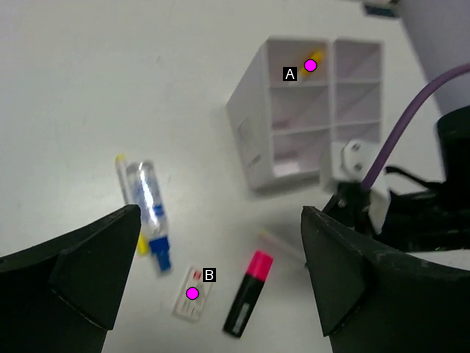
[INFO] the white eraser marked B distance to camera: 13.0 in.
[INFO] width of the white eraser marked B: 1.3 in.
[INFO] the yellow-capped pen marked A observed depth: 14.7 in.
